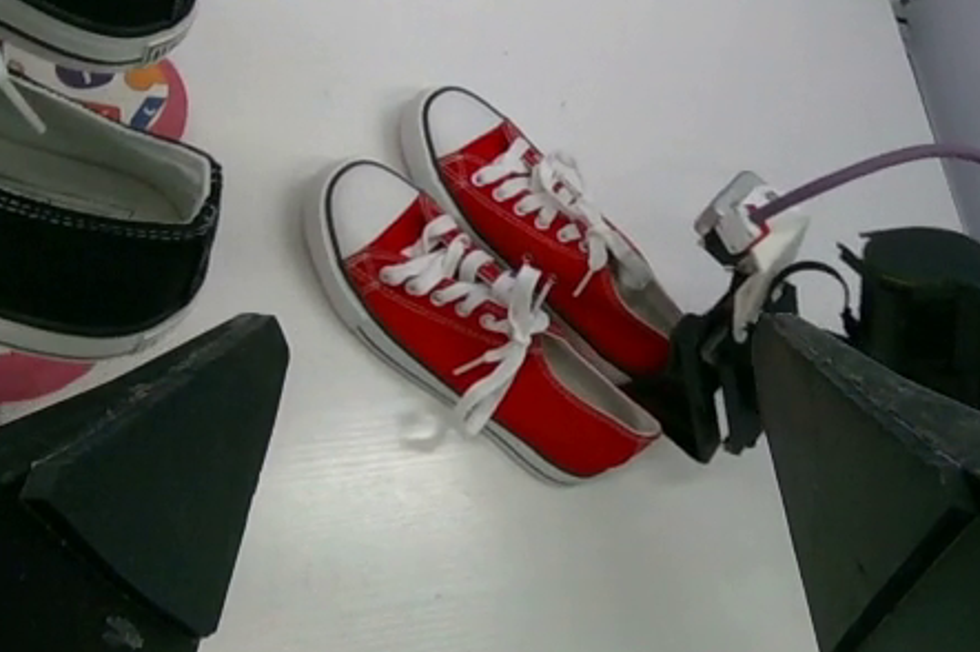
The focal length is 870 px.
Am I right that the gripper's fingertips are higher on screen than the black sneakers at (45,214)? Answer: No.
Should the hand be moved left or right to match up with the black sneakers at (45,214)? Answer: Left.
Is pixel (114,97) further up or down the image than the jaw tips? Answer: Up.
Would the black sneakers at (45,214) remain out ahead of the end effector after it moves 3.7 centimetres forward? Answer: Yes.
